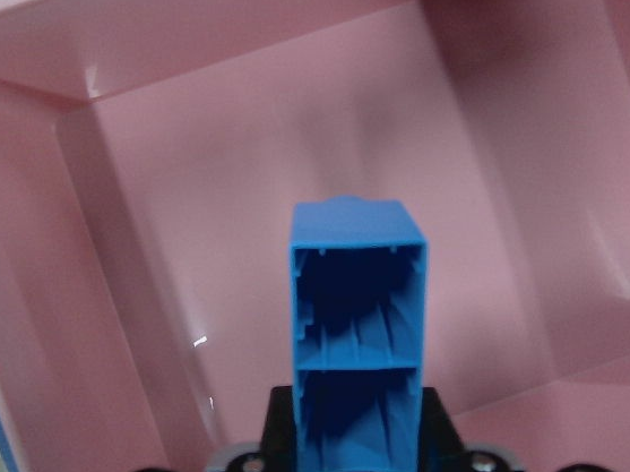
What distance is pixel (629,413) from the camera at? It's about 24.3 centimeters away.
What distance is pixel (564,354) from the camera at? It's about 29.0 centimeters away.
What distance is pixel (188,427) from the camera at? It's about 28.7 centimeters away.
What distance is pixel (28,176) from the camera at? It's about 23.5 centimeters away.
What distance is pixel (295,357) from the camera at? It's about 13.5 centimeters away.
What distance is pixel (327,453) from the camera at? It's about 14.3 centimeters away.
